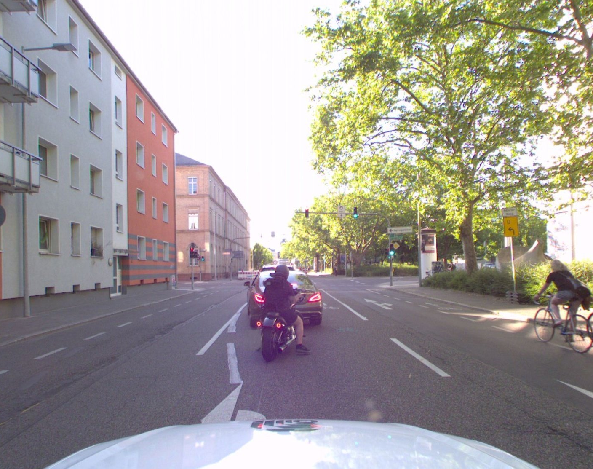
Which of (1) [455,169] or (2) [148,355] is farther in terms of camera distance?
(1) [455,169]

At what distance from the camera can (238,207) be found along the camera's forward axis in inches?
3000

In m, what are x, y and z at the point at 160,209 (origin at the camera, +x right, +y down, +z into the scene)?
(-9.41, -1.64, 27.86)

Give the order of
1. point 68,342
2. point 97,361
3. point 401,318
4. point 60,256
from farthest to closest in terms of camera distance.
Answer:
1. point 60,256
2. point 401,318
3. point 68,342
4. point 97,361

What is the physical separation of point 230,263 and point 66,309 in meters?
48.4

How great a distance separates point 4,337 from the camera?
9184 millimetres

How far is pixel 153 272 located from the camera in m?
25.7

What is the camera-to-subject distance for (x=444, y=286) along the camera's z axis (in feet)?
75.7

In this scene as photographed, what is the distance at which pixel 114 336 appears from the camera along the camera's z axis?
942 cm

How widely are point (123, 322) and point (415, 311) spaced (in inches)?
373

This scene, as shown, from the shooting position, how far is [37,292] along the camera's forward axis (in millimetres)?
13572

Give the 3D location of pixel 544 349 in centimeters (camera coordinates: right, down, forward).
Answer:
(448, 208, 749)

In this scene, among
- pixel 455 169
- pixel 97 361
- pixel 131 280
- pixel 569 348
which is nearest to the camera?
pixel 97 361

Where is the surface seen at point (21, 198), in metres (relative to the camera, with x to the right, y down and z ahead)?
(-8.94, -1.13, 12.97)

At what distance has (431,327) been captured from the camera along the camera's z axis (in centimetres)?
1007

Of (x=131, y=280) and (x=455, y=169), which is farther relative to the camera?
(x=131, y=280)

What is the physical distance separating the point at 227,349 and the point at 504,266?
14.6m

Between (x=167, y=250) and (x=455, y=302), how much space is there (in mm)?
20557

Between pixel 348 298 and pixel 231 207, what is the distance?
50103 mm

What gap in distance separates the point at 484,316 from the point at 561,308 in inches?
190

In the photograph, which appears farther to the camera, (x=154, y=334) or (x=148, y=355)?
(x=154, y=334)

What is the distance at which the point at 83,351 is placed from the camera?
773cm

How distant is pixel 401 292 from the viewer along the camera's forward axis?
2427cm
